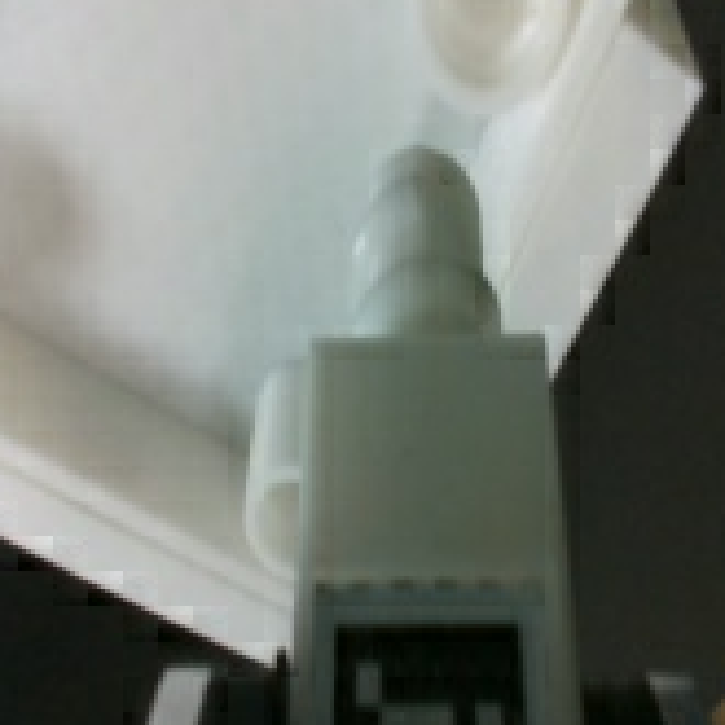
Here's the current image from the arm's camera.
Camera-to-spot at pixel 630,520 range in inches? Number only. 9.7
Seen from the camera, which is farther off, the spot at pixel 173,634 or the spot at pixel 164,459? spot at pixel 173,634
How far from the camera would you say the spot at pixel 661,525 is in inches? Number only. 9.7
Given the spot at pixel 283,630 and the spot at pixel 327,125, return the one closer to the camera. spot at pixel 327,125
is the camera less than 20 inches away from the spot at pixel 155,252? yes
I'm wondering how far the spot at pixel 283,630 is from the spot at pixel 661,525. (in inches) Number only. 5.3
